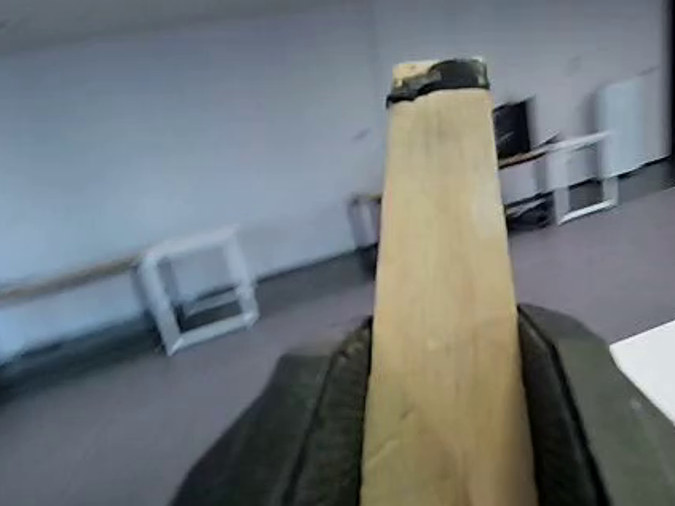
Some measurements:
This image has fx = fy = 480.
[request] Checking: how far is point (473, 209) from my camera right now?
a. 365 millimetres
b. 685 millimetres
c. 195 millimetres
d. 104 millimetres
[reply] d
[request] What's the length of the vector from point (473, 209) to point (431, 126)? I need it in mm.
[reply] 27 millimetres
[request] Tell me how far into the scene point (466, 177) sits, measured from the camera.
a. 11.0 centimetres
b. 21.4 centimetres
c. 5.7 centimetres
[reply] a
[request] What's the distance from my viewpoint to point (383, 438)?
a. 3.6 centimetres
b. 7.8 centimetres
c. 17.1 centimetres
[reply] b
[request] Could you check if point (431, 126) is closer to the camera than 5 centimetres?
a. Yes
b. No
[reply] b
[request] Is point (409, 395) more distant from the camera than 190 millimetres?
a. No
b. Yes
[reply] a
